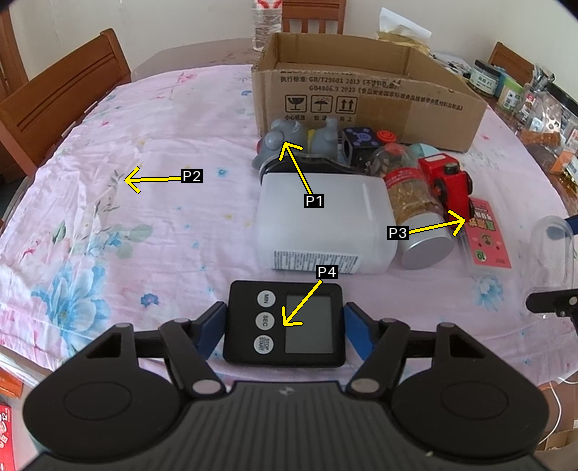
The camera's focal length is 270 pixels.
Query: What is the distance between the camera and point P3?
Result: Point P3 sits about 176 millimetres away.
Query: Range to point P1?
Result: Looks like 206 millimetres.
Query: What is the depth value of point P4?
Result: Point P4 sits about 147 millimetres away.
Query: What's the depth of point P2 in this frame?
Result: Looks like 227 millimetres.
